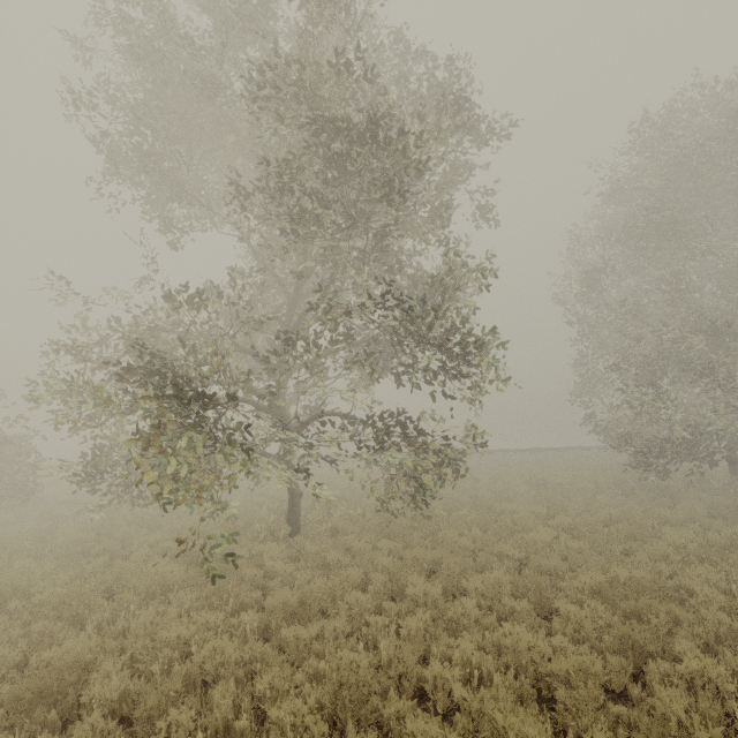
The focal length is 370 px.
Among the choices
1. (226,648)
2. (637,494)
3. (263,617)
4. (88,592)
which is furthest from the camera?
(637,494)

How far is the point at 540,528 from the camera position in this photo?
34.6ft

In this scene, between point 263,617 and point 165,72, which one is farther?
point 165,72

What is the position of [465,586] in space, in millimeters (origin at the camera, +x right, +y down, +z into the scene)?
(1936, 4370, 7418)

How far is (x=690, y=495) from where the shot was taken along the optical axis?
47.8ft

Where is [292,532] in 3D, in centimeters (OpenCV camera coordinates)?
(-230, 490, 1109)

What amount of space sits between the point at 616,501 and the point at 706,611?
10047 mm

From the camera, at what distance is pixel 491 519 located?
11664 millimetres

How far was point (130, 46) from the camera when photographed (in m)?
8.80

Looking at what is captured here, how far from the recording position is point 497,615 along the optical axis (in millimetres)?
6703

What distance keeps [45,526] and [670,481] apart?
25931 mm

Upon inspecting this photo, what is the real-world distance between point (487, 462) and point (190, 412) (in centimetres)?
2408

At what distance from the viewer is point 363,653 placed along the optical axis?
18.0ft

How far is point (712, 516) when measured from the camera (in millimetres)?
12938

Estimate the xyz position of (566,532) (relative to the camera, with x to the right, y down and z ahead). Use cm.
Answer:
(597, 493, 1115)

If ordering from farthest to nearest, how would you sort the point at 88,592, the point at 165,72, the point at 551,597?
1. the point at 165,72
2. the point at 88,592
3. the point at 551,597

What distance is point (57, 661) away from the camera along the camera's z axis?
16.0 feet

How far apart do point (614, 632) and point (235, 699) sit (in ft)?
18.0

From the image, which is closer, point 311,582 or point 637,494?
point 311,582

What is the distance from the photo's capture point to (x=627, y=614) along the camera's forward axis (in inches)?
264

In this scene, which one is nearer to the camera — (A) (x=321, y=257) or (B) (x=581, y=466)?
(A) (x=321, y=257)

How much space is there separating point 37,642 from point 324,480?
1642 centimetres
